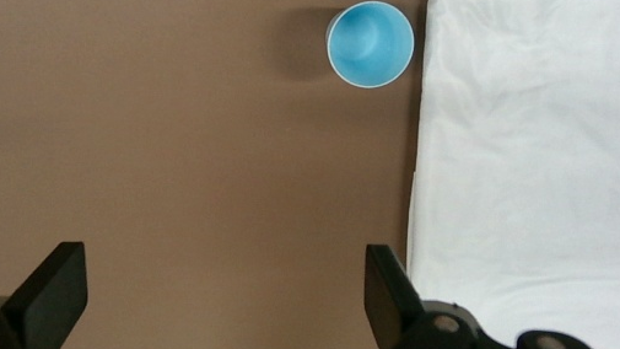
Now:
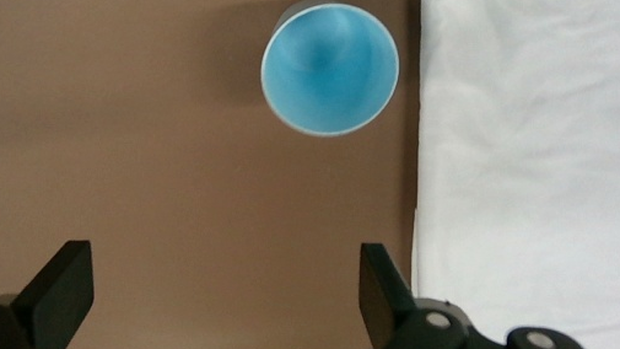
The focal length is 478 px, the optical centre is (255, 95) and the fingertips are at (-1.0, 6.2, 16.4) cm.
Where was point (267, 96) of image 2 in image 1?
[330, 61]
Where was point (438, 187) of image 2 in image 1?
[432, 151]
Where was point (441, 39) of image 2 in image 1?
[438, 43]
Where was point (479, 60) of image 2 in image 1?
[463, 60]
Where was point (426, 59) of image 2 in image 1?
[428, 56]
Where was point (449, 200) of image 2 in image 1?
[439, 163]
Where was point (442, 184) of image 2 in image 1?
[434, 149]
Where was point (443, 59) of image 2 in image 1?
[439, 56]
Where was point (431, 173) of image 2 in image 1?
[427, 141]
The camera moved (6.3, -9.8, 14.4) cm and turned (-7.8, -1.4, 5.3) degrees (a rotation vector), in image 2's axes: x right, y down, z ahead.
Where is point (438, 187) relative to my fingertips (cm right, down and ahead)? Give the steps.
In image 1: (432, 151)
Lens distortion: small
Corrected for the turn = (432, 151) rotated by (7.8, 1.4, -5.3) degrees = (446, 69)
Parallax in y = 69 - 187 = -118 px
Pixels from centre = 69 - 95 = -26 px
Depth = (focal length × move down - pixels from centre × move ahead) / parallax = (478 × (-9.8) - (-26) × 14.4) / (-118) = (-4684.4 - (-374.4)) / (-118) = -4310 / (-118) = 36.5 cm
Right of the camera = (x - centre x) × depth / focal length = (438 - 255) × 36.5 / 478 = 14.0 cm
Down from the camera = (y - centre y) × depth / focal length = (187 - 95) × 36.5 / 478 = 7.0 cm
Offset = (right, down, depth) - fingertips = (14.0, 7.0, 36.5) - (-1.0, 6.2, 16.4) = (15.0, 0.8, 20.1) cm
If I closed now, would that point be between the fingertips? no
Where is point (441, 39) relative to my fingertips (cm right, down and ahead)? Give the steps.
In image 1: (438, 43)
Lens distortion: small
Corrected for the turn = (438, 43) rotated by (7.8, 1.4, -5.3) degrees = (448, -43)
Parallax in y = -43 - 39 = -82 px
Pixels from centre = -43 - 95 = -138 px
Depth = (focal length × move down - pixels from centre × move ahead) / parallax = (478 × (-9.8) - (-138) × 14.4) / (-82) = (-4684.4 - (-1987.2)) / (-82) = -2697.2 / (-82) = 32.9 cm
Right of the camera = (x - centre x) × depth / focal length = (441 - 255) × 32.9 / 478 = 12.8 cm
Down from the camera = (y - centre y) × depth / focal length = (39 - 95) × 32.9 / 478 = -3.9 cm
Offset = (right, down, depth) - fingertips = (12.8, -3.9, 32.9) - (-1.0, 6.2, 16.4) = (13.8, -10.1, 16.5) cm
If I closed now, would that point be between the fingertips? no
